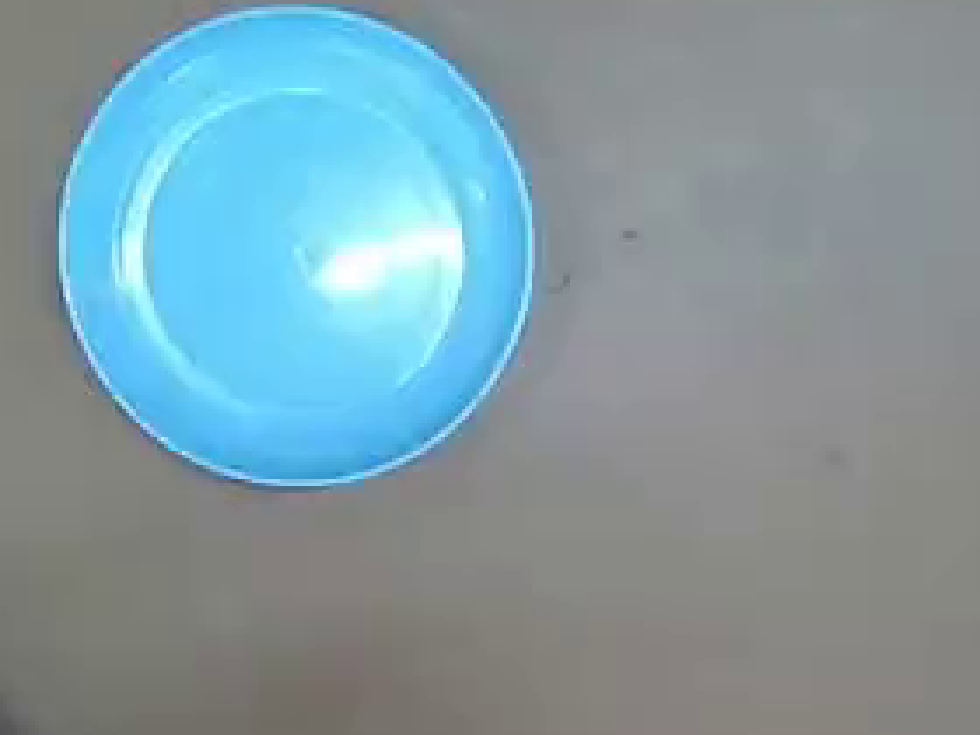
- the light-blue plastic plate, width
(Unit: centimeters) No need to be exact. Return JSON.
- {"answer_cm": 20}
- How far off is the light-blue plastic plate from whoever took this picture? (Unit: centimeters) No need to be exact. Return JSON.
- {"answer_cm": 58}
